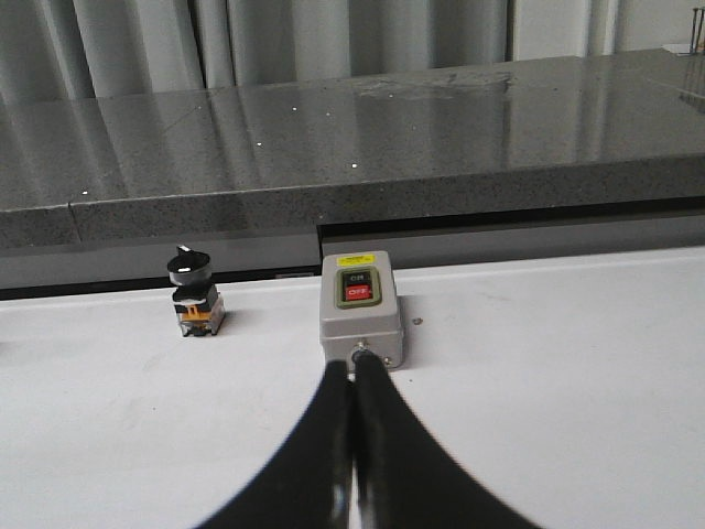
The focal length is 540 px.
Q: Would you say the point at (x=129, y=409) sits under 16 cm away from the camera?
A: No
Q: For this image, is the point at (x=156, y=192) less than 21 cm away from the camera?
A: No
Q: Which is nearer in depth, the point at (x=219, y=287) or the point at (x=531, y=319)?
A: The point at (x=531, y=319)
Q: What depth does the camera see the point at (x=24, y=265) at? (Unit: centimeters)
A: 53.9 cm
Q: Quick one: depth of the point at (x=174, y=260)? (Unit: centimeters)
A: 44.5 cm
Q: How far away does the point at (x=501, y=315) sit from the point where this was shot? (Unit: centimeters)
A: 45.0 cm
